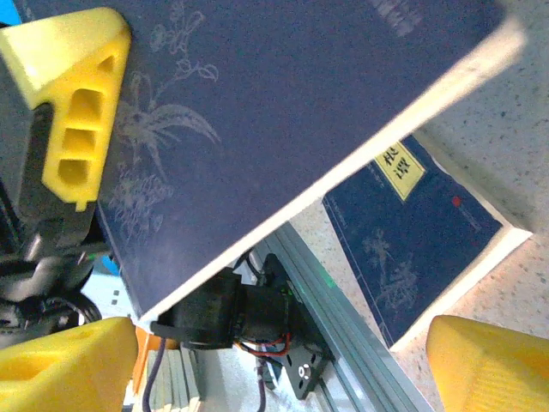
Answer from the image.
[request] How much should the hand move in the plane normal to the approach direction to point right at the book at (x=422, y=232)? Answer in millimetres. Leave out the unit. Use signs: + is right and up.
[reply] [+103, -49]
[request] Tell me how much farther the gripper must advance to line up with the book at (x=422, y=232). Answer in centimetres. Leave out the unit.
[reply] 14.1
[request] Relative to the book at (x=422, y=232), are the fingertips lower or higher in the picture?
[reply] Lower
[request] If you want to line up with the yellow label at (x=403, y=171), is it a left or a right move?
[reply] right
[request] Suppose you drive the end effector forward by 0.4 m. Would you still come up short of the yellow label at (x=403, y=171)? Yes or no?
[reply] No
